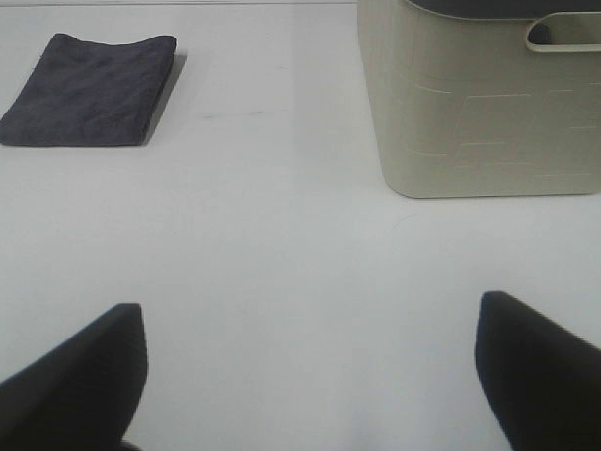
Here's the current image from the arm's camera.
For this image, determine the depth of point <67, 166>. Tell me briefly.
The camera is 19.4 in from point <67, 166>.
What's the camera's distance to point <413, 328>? Tell me briefly.
It's about 15.2 in away.
In this image, which is closer: point <153, 108> or point <109, 295>? Tell me briefly.
The closer one is point <109, 295>.
Point <583, 291> is less than 7 in from camera, true?
no
how far is point <67, 166> from point <583, 291> in real life
Tell me briefly.
Around 19.0 in.
